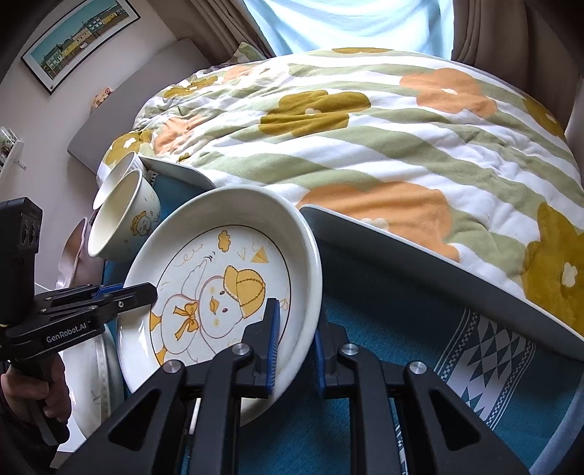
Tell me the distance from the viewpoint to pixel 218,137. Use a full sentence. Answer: From the viewpoint of this photo, pixel 218,137 is 677mm away.
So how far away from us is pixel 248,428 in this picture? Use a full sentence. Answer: Judging by eye, pixel 248,428 is 112mm from the camera.
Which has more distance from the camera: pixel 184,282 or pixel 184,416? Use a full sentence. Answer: Ranking pixel 184,416 and pixel 184,282 by depth, the farther comes out as pixel 184,282.
